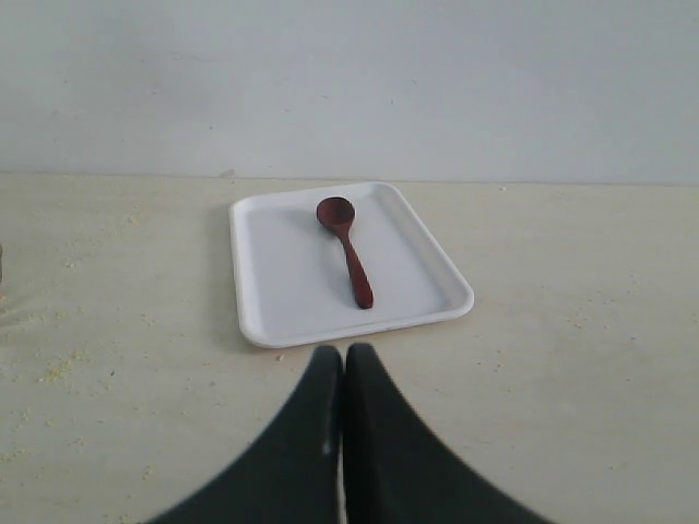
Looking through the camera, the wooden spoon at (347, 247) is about 53 cm away.
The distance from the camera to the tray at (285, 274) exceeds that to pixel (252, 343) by 8 cm.
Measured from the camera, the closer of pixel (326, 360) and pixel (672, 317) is pixel (326, 360).
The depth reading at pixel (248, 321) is 44 cm.
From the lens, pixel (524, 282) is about 49 cm away.
